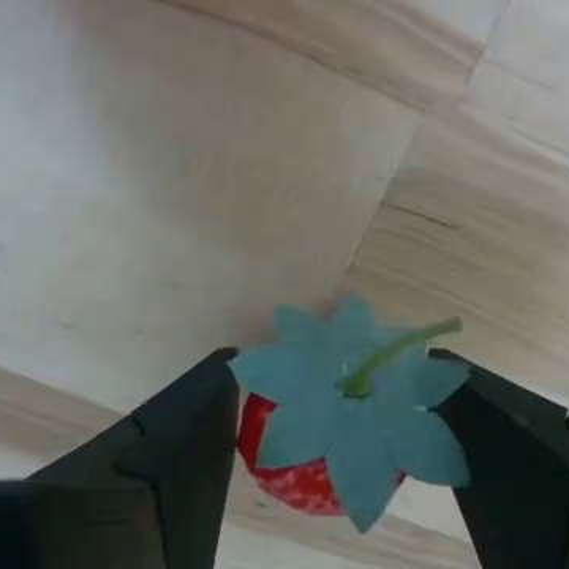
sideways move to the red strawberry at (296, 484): left 1.0 cm
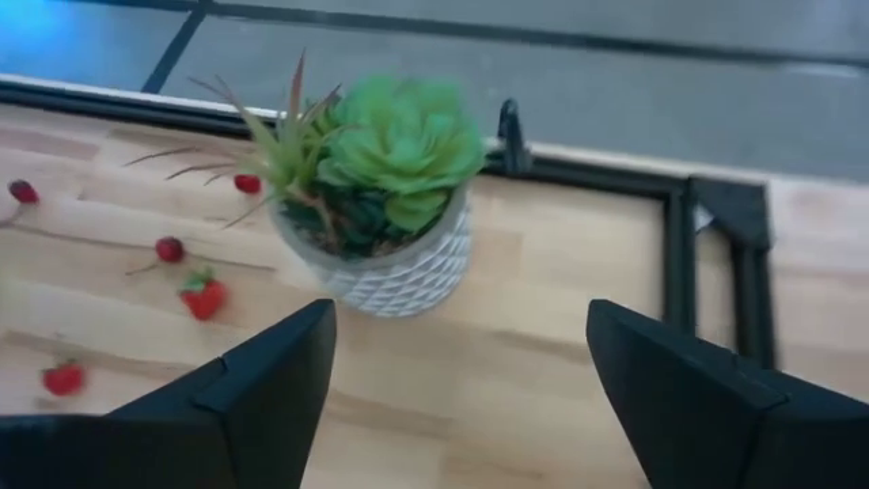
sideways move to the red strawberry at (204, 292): left 19.8 cm
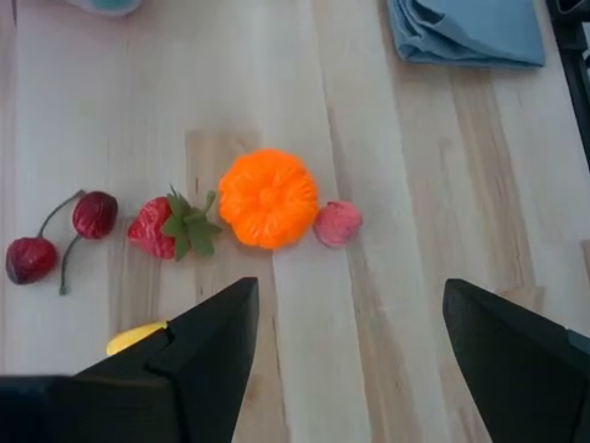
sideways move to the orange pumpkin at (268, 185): left 3.4 cm
